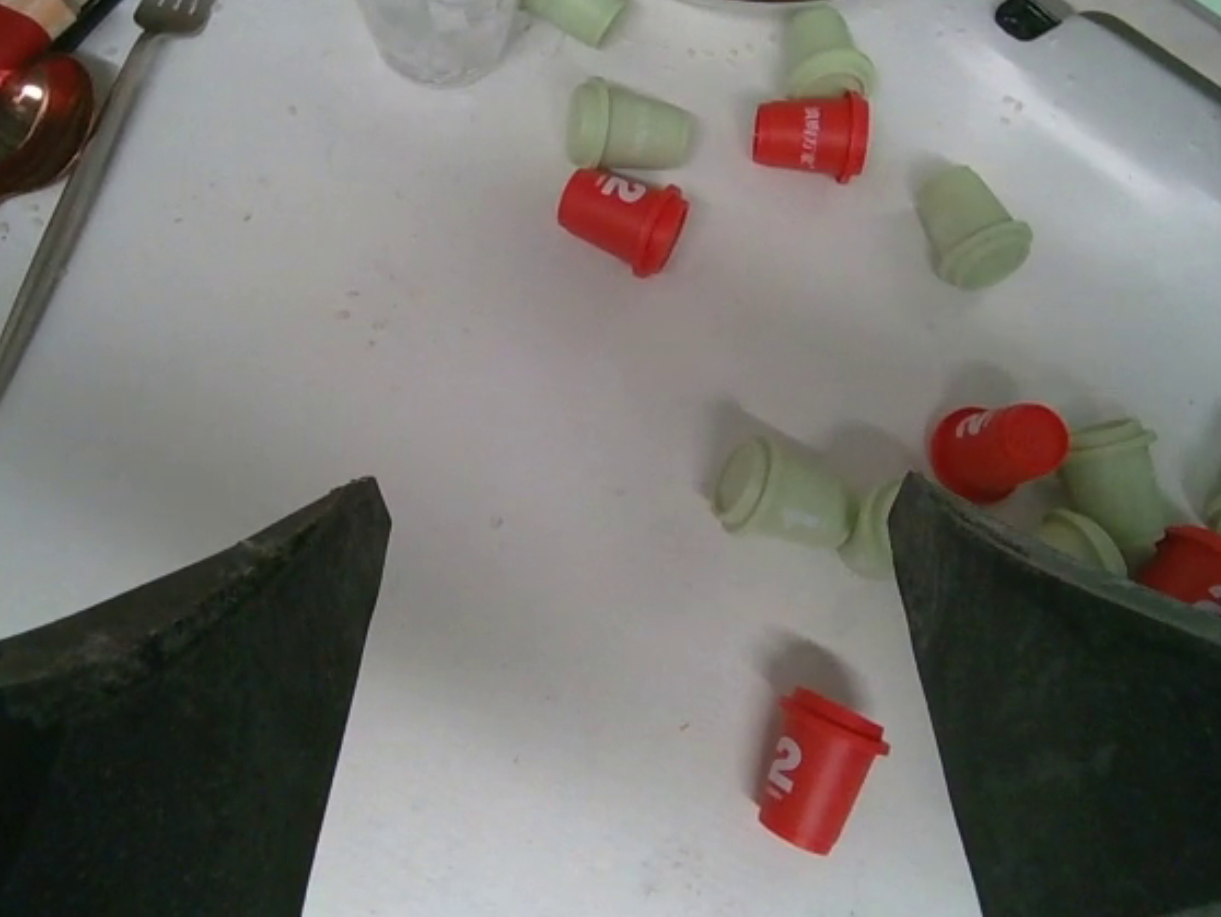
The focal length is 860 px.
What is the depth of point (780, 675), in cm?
29.6
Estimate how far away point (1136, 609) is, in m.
0.081
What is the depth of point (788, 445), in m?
0.321
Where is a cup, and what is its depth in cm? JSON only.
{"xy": [977, 239], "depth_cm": 32.4}
